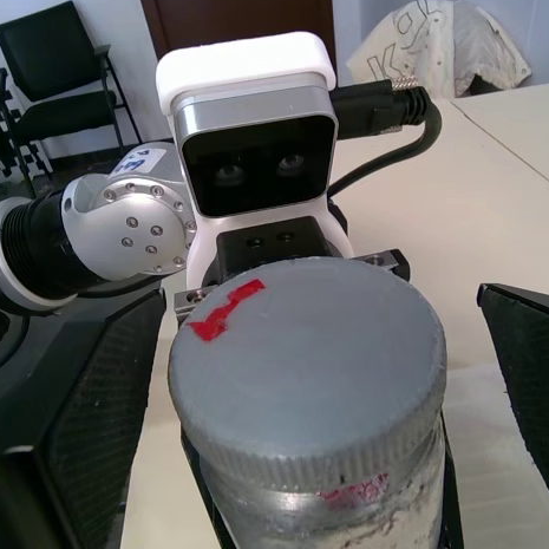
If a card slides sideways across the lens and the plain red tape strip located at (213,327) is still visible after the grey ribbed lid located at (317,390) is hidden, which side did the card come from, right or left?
right
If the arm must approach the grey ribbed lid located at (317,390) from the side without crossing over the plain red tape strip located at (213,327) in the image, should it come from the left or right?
right
